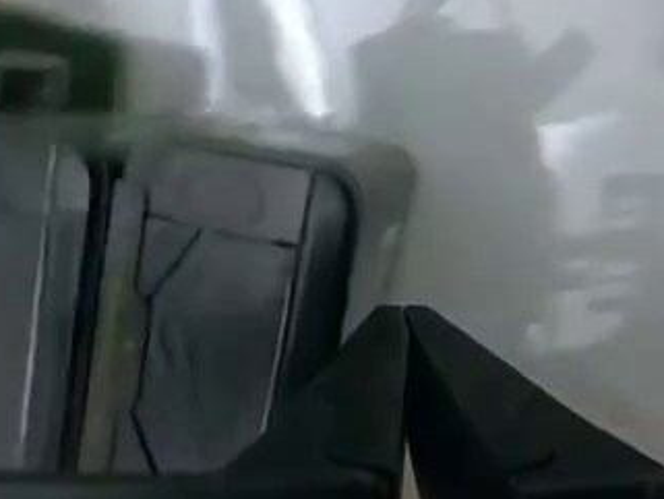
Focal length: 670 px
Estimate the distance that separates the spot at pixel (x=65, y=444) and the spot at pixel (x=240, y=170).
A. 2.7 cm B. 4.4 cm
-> B
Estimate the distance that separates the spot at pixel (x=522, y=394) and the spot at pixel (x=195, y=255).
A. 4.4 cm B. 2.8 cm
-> A
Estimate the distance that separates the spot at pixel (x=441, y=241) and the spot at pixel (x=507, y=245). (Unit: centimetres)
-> 1.6 cm
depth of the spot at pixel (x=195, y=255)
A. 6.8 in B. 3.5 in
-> B
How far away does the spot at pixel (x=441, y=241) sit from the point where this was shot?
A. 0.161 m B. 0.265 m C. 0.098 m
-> A
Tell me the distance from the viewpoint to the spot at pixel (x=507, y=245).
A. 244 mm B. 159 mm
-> B
